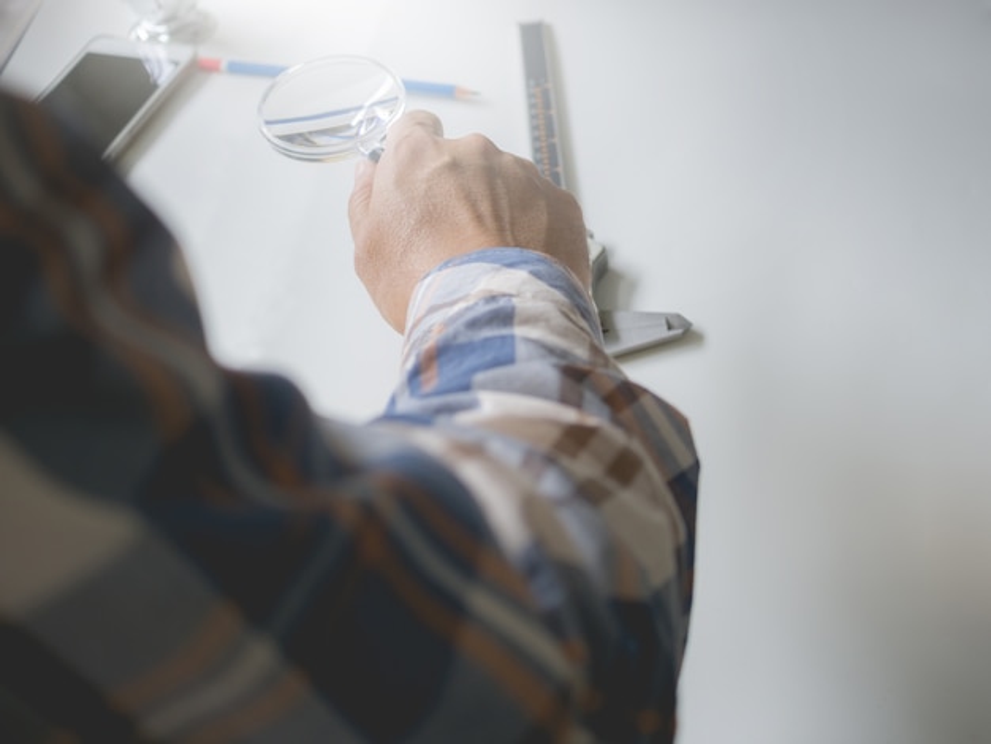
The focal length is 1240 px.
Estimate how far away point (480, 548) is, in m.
0.358
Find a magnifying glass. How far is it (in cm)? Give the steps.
Pixel: (331, 108)
Edges: (258, 122), (404, 94)
Apparent span = √((404 - 258)² + (122 - 94)²) = 149 px
True span ≈ 7.8 cm
Depth = focal length · true span / apparent span = 1240 · 7.8 / 149 = 64.9 cm
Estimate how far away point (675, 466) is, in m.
0.451
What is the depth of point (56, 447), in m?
0.317
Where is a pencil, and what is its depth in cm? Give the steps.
Pixel: (276, 70)
Edges: (197, 60), (475, 92)
Apparent span = √((475 - 197)² + (92 - 60)²) = 280 px
True span ≈ 15.9 cm
Depth = focal length · true span / apparent span = 1240 · 15.9 / 280 = 70.4 cm
